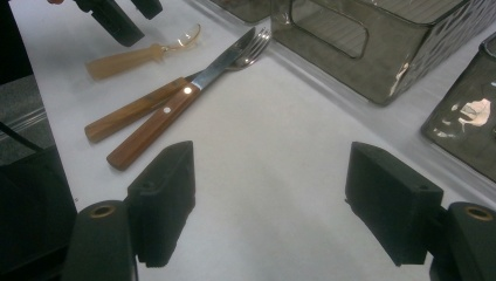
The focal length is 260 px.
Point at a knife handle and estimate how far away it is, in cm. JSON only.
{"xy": [126, 153], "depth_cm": 19.7}
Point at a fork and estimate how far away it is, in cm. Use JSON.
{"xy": [110, 123], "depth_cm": 21.7}
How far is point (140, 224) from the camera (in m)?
0.068
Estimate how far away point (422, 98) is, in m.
0.222
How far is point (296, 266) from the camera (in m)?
0.153
